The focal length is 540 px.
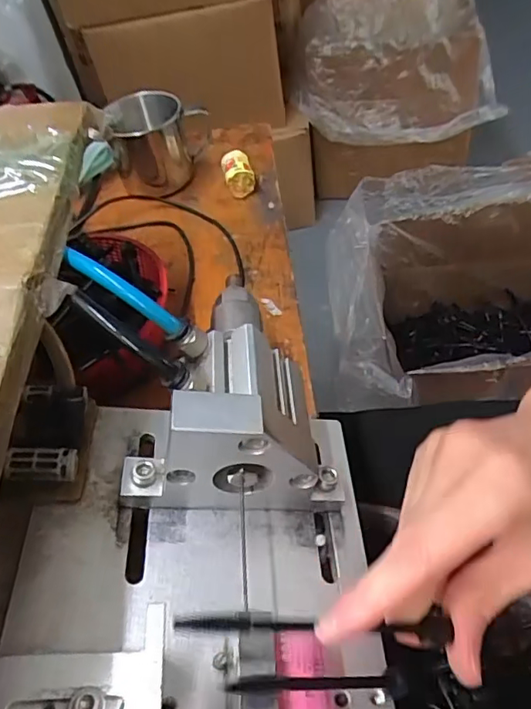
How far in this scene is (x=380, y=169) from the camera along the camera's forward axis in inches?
62.03

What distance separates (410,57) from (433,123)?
0.750ft

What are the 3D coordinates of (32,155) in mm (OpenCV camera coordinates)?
(-120, -103, 279)

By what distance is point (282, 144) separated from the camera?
1481mm

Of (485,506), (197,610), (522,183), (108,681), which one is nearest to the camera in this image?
(485,506)

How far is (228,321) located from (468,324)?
829 mm

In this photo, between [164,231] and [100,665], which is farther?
[164,231]

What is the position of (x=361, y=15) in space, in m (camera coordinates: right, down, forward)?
(0.266, -0.939, 1.482)

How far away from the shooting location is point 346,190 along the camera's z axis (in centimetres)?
180.0

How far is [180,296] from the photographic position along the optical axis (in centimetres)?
42.1

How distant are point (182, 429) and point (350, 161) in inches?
58.65

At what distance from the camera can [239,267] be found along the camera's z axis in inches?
16.83

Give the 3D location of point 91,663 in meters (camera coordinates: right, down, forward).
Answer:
(-0.066, 0.117, 0.208)

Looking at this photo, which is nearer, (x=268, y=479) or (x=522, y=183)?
(x=268, y=479)

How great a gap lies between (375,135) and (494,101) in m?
0.34

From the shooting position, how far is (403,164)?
1518 millimetres

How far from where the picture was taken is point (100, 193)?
20.91 inches

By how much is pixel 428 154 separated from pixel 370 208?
0.71 m

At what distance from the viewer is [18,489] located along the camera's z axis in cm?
24.3

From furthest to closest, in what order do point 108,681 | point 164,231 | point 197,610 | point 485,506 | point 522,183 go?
point 522,183 > point 164,231 > point 197,610 > point 108,681 > point 485,506

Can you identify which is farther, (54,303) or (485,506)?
(54,303)

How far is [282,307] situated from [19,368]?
0.736ft

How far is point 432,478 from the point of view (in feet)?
0.65
